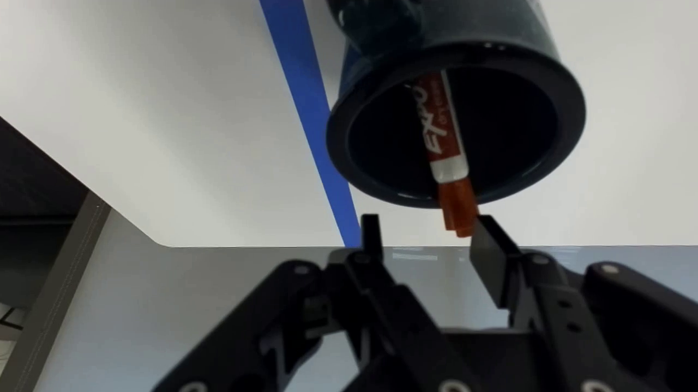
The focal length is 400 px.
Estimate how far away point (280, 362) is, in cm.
9.9
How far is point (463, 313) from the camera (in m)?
1.102
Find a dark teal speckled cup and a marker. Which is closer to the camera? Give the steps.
Dark teal speckled cup: at (475, 30), depth ≈ 13.1 cm
Marker: at (439, 123), depth ≈ 18.2 cm
Depths: 13.1 < 18.2
Answer: dark teal speckled cup
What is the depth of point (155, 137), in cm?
32.0
